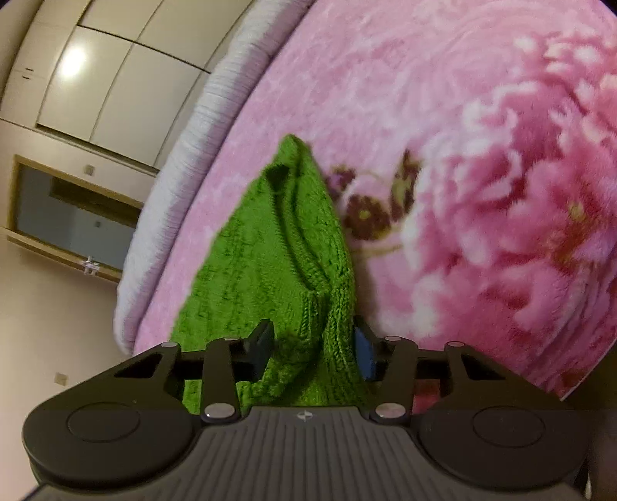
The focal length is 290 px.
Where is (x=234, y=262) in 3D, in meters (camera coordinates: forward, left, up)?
(0.248, 0.064, 0.000)

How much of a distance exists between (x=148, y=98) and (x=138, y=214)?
1926 mm

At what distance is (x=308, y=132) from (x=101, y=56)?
91.50 inches

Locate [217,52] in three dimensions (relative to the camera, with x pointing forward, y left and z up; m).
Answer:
(1.661, 0.669, 1.576)

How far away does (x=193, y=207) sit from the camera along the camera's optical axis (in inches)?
33.79

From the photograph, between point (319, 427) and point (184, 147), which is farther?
point (184, 147)

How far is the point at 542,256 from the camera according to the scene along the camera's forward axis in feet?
0.282

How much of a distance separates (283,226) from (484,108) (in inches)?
6.46

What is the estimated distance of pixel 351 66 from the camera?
11.34 inches

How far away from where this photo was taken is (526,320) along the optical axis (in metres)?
0.087

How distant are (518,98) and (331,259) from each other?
14.3 centimetres

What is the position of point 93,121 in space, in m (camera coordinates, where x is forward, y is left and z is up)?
(1.584, 1.671, 1.106)

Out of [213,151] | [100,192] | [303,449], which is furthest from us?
[100,192]

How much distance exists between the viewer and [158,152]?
195.0 cm

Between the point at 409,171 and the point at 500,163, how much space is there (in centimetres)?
5.9

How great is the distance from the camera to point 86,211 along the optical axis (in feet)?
9.572

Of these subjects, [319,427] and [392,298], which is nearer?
[319,427]

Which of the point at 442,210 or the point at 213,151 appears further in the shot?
the point at 213,151

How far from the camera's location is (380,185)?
0.176 metres

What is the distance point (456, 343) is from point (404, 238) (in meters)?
0.070

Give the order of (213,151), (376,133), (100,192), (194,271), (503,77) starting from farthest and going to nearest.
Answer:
(100,192) → (213,151) → (194,271) → (376,133) → (503,77)

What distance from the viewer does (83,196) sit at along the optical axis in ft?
9.033

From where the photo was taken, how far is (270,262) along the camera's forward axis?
20.4 cm
